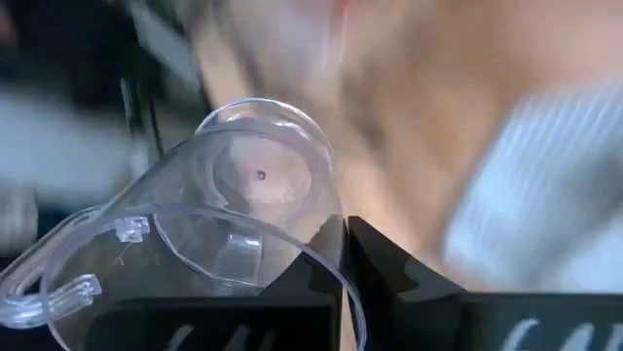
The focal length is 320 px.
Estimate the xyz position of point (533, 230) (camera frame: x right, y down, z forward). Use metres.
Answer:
(0.170, 0.043, 0.245)

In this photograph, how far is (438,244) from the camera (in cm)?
28.8

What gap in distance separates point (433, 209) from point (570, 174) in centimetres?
10.7

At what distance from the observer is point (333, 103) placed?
379 mm

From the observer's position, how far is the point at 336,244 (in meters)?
0.082

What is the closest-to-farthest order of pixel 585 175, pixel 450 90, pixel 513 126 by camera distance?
1. pixel 585 175
2. pixel 513 126
3. pixel 450 90

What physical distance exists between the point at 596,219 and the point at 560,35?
0.146 m

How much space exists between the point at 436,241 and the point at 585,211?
0.112 meters

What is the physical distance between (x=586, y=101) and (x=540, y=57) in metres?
0.053

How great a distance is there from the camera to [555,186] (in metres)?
0.236

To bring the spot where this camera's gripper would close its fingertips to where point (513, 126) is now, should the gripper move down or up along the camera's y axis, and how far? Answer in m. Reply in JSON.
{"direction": "up", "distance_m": 0.059}

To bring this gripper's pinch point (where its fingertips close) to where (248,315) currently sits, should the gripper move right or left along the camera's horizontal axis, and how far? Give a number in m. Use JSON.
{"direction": "left", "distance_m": 0.018}

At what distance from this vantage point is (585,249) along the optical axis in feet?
0.737

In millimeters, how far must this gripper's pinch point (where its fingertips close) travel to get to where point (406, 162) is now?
228

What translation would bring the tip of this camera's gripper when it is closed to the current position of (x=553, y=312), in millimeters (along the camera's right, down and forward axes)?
(15, -4, -75)

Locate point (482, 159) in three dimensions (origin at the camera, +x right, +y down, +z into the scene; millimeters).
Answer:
(143, -14, 272)

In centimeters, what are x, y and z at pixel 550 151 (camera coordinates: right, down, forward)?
(17.9, -1.9, 23.9)

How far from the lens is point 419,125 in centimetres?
31.6

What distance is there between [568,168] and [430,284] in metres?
0.237

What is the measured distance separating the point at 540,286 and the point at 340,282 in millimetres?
247

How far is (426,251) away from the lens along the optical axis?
0.292 m

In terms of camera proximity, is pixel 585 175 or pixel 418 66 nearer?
pixel 585 175

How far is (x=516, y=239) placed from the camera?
252 millimetres

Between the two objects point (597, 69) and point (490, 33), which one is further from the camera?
point (490, 33)

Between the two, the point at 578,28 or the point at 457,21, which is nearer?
the point at 578,28

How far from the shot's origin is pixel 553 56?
9.82 inches

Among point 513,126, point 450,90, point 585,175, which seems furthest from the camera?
point 450,90
